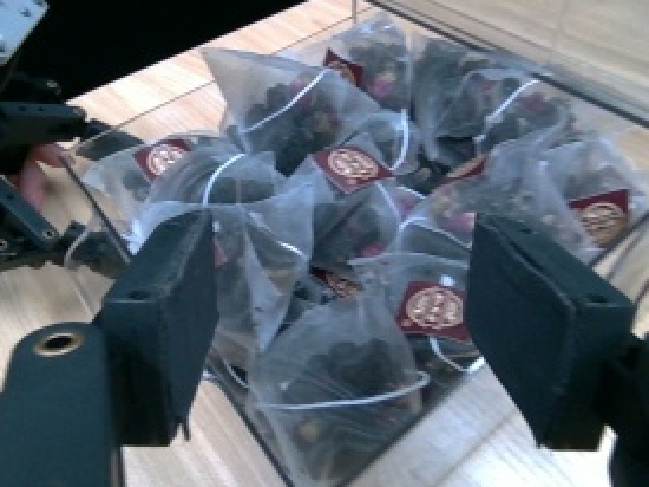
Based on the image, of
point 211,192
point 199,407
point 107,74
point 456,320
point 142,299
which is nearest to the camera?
point 142,299

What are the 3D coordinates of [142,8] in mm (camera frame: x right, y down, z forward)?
(-414, -536, 1136)

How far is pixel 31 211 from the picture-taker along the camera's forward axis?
8.73 inches

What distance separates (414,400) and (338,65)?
0.125 meters

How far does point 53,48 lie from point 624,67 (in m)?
1.100

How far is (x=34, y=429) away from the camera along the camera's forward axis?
5.4cm

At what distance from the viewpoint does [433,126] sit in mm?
186

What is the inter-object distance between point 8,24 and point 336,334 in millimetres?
183

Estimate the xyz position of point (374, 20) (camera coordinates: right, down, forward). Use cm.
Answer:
(2.0, -9.2, 21.0)

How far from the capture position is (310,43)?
0.669ft

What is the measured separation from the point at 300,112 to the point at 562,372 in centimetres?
12.3

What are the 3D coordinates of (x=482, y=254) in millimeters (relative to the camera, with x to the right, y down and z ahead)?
(30, 2, 98)

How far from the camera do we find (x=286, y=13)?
44.8cm

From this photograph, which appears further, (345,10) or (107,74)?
(107,74)

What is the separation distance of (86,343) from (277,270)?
0.088m

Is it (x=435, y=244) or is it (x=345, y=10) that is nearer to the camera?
(x=435, y=244)

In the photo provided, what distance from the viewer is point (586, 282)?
7.9cm

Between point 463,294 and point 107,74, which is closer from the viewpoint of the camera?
point 463,294

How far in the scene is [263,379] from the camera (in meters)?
0.129

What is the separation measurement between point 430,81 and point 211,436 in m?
0.161

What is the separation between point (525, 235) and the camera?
9.3 centimetres

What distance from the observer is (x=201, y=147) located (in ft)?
0.600

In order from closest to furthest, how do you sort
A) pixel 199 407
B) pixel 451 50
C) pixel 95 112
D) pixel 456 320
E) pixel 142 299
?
pixel 142 299 < pixel 456 320 < pixel 451 50 < pixel 199 407 < pixel 95 112
